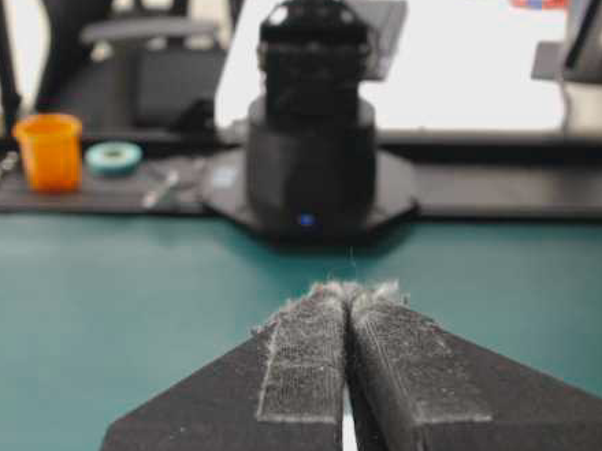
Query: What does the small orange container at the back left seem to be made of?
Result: Translucent plastic
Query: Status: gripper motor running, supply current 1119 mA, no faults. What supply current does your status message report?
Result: The reported supply current is 1119 mA.
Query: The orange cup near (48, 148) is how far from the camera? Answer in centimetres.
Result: 81.6
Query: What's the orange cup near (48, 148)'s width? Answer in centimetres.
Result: 5.6
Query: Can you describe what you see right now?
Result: Your two dark gripper fingers with worn, fuzzy grey pads are close together over a teal tabletop, with a black machine showing a small blue light, a few small items and a dark chair blurred behind.
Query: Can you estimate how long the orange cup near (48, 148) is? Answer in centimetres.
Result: 7.8
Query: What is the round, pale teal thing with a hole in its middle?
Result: It looks like a roll of tape.
